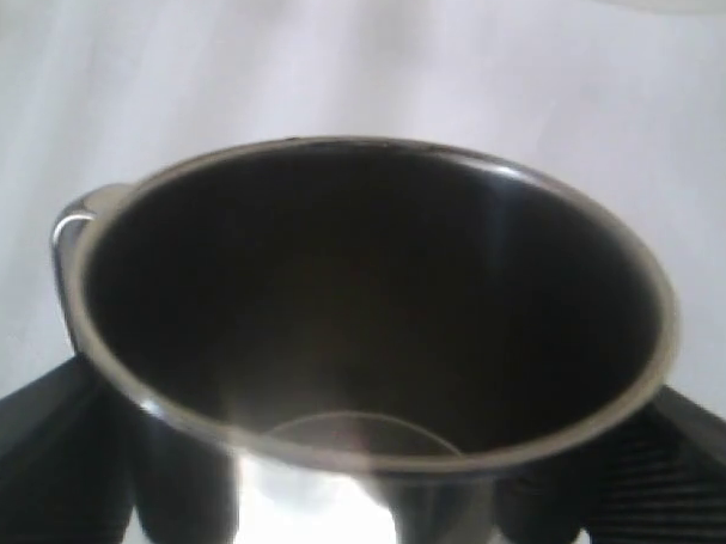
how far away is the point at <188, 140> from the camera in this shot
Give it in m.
Roughly 0.418 m from the viewpoint.

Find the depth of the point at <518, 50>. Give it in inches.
Around 14.4 in.

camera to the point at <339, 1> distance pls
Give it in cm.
I'd estimate 39.5 cm.

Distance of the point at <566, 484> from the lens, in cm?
8.0 cm or so.

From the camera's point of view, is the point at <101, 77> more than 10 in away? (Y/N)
Y

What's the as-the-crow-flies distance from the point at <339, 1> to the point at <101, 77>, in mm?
That's roughly 190 mm.

